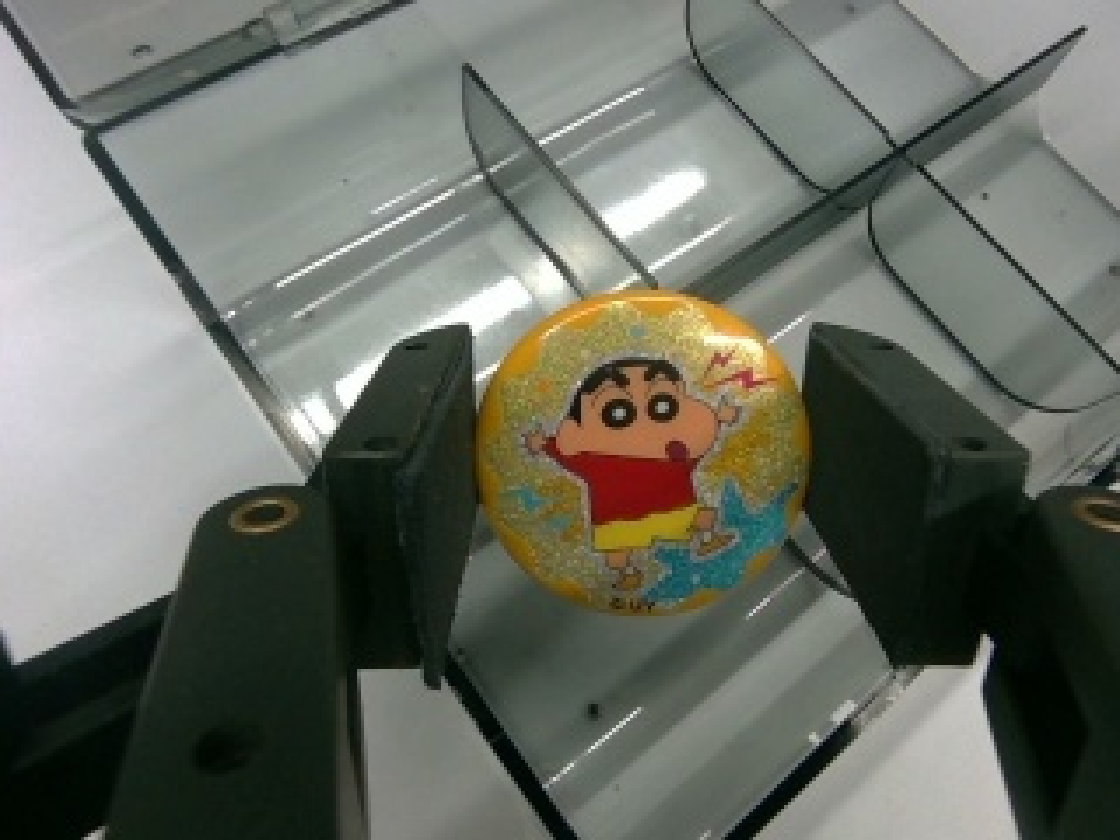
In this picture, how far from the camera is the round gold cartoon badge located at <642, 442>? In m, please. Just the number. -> 0.089
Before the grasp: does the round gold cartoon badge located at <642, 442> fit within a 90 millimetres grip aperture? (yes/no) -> yes
